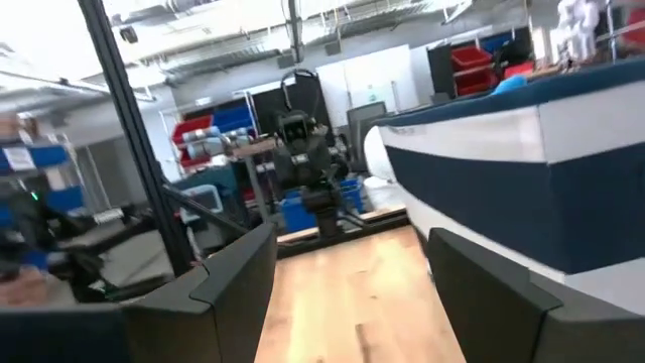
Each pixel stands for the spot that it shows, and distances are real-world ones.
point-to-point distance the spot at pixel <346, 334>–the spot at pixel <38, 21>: 5020mm.
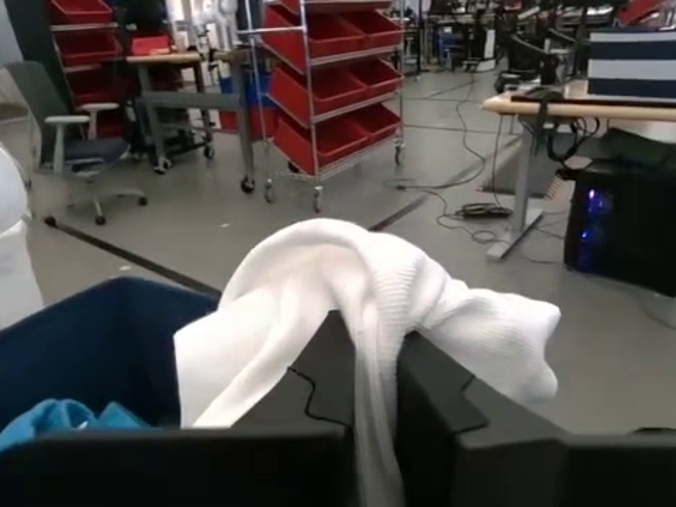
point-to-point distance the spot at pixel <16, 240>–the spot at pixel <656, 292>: 2518mm.
